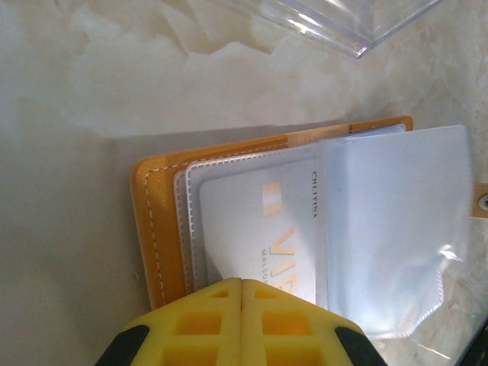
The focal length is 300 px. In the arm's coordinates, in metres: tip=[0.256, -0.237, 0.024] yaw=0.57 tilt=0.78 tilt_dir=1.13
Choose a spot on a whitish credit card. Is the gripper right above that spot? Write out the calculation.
Whitish credit card: at (252, 221)
Spot straight below the gripper: (220, 283)
Error right in the image ≈ 0.006 m
Error up in the image ≈ 0.022 m
Image right, in the arm's axes = (cos(yaw), sin(yaw)) = (cos(0.57), sin(0.57)) = (0.842, 0.540)
Image up, in the arm's axes = (-sin(yaw), cos(yaw)) = (-0.540, 0.842)
Move = error right × image right + error up × image up = 0.006 × (0.842, 0.540) + 0.022 × (-0.540, 0.842) = (-0.007, 0.022) m
Target = tip + move = (0.256, -0.237) + (-0.007, 0.022) = (0.249, -0.215) m
Length of the move = √((-0.007)² + 0.022²) = 0.023 m
Lined up (within 0.02 m)? 0.023 ≥ 0.02, so no
